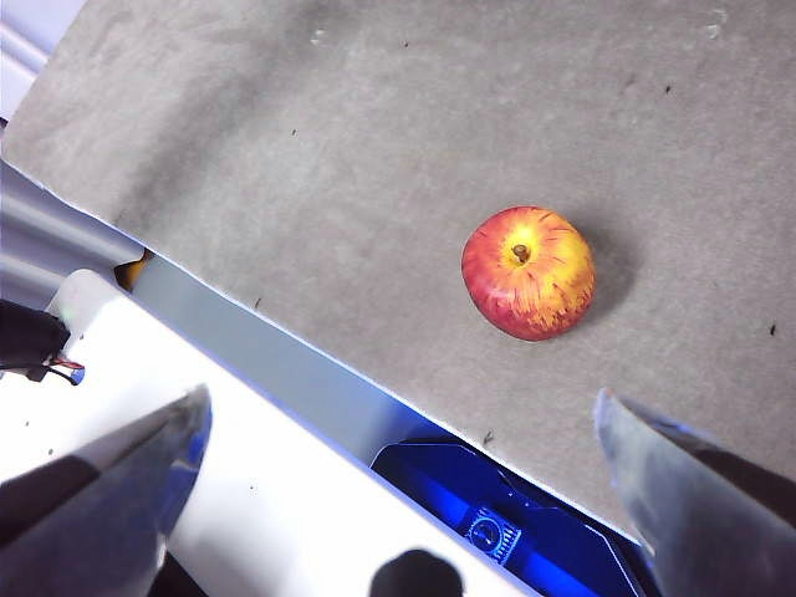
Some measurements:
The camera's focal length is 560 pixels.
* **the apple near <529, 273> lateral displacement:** 63 mm to the right
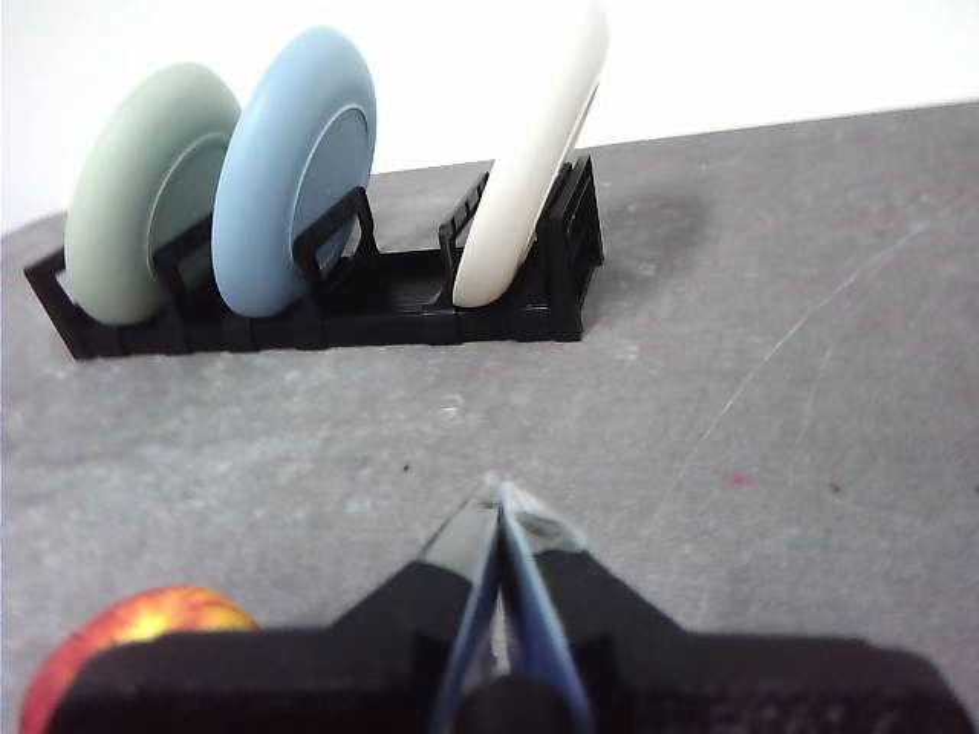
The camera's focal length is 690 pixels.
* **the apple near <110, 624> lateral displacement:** 121 mm to the left
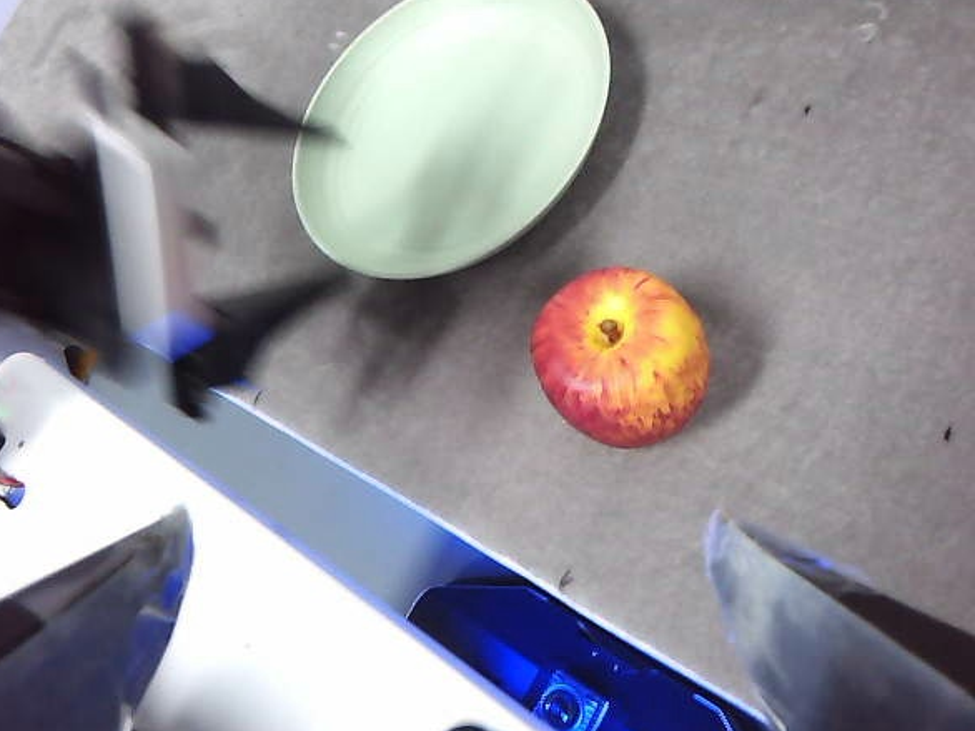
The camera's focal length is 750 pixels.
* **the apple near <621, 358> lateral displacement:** 64 mm to the right
